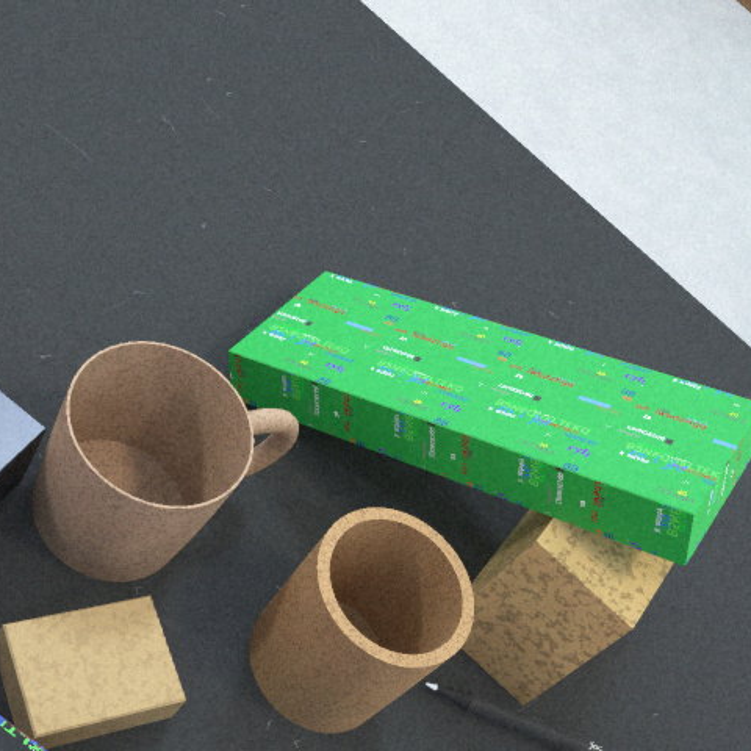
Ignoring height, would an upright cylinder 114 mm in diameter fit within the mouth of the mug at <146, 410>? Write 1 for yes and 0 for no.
0
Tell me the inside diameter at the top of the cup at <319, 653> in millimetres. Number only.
55
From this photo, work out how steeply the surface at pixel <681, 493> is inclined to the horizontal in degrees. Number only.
31
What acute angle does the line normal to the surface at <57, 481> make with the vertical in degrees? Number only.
87
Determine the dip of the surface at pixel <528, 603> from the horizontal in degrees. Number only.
90
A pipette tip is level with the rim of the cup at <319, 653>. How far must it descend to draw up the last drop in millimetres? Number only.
65
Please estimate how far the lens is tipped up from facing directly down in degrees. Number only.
44
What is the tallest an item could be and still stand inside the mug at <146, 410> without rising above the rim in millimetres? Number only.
66
